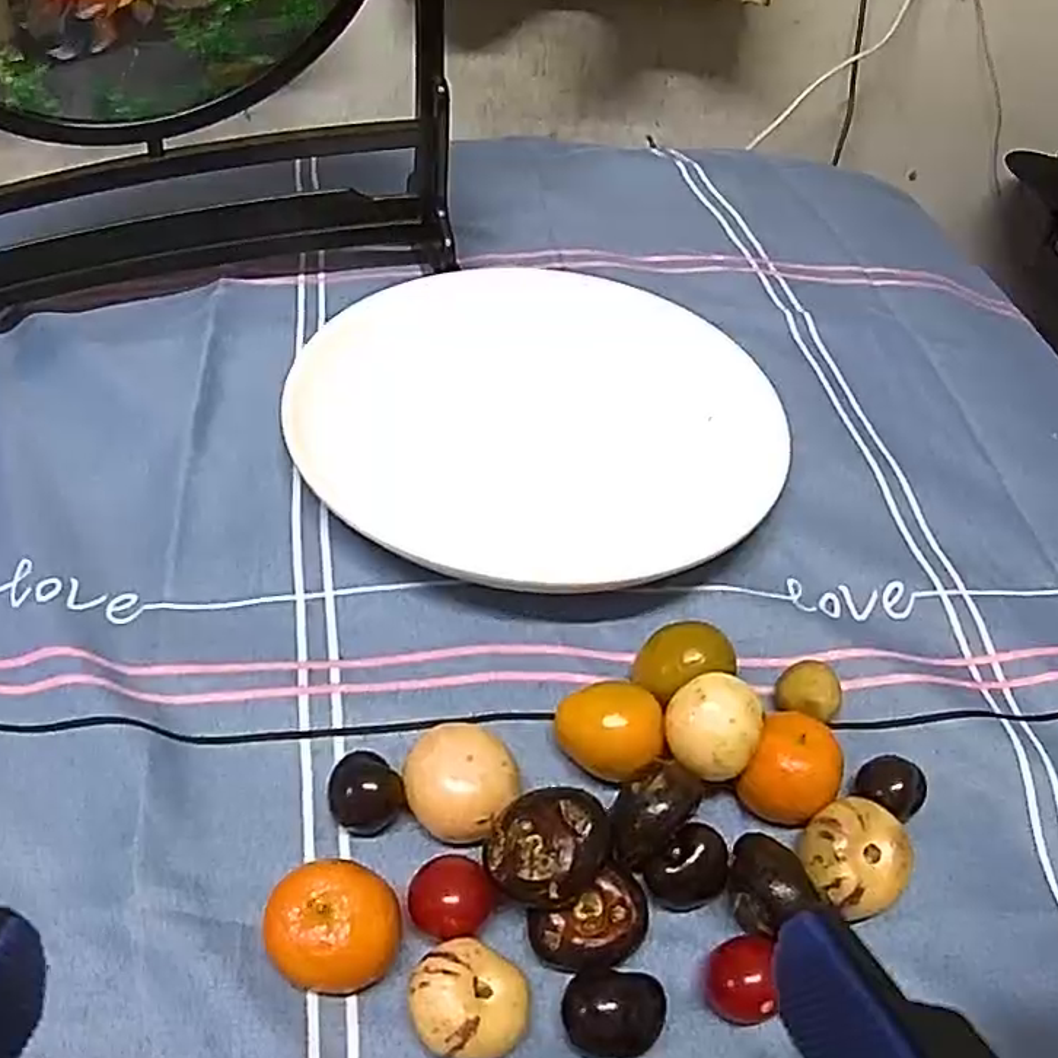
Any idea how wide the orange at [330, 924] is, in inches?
My estimate is 1.8 inches.
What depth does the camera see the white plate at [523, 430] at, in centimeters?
It's about 46.0 centimeters away.
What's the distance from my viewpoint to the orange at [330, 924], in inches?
11.0 inches, roughly.
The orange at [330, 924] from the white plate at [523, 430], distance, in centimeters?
I get 28.7 centimeters.
